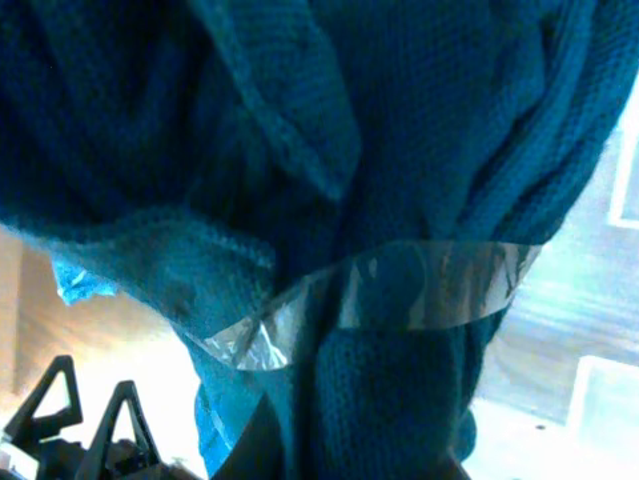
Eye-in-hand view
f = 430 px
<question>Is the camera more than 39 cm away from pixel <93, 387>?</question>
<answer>yes</answer>
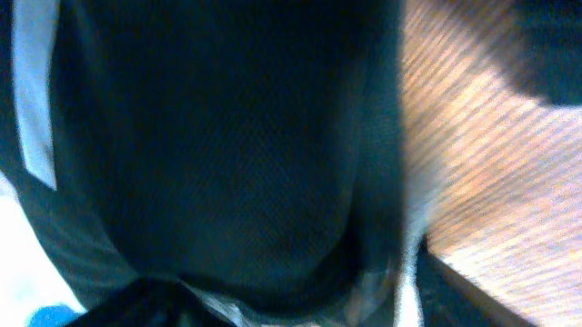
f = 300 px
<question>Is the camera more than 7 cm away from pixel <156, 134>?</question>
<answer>yes</answer>
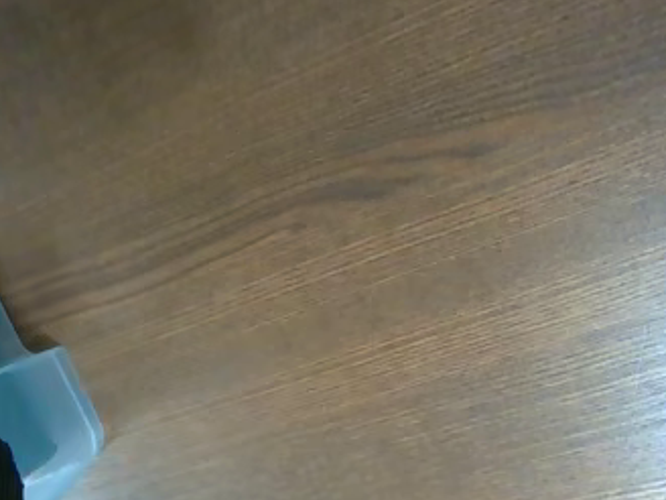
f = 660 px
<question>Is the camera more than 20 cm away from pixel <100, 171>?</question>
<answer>yes</answer>
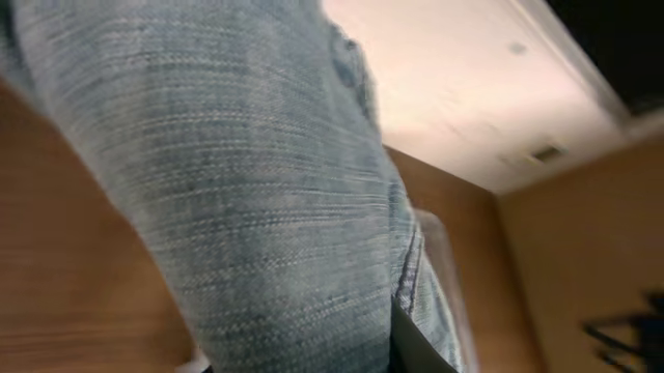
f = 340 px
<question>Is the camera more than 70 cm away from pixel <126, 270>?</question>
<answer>no</answer>
